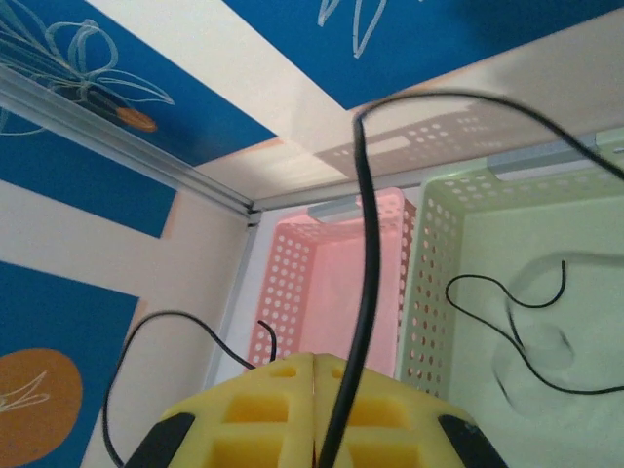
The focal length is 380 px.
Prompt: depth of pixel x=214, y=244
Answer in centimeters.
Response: 77.0 centimeters

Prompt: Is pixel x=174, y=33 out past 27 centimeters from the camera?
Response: yes

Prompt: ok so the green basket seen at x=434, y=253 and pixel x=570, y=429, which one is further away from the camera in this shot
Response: the green basket seen at x=434, y=253

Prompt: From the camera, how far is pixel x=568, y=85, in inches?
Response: 13.0 inches

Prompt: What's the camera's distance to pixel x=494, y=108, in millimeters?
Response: 378 millimeters

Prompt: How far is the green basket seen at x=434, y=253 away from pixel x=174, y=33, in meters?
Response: 0.342 meters

